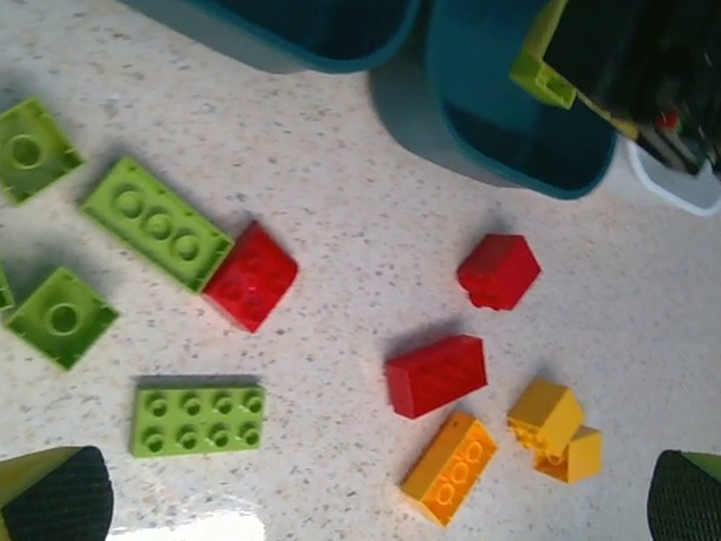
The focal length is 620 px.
From the camera, how far is the spot at pixel (131, 190) (mm)?
Answer: About 271 mm.
What's the distance from my viewpoint to the spot at pixel (156, 41) (mm)?
Answer: About 282 mm.
How far off is the spot at pixel (713, 145) from whoever took this picture (mm)?
Answer: About 235 mm.
The spot at pixel (145, 489) — depth (mm)?
Answer: About 293 mm.
Camera distance of the spot at pixel (507, 385) (mm)?
Answer: About 437 mm.
Camera distance of the spot at pixel (152, 415) (mm)?
Answer: About 279 mm.
distance from camera to the spot at pixel (426, 347) (mm)?
Answer: About 380 mm.
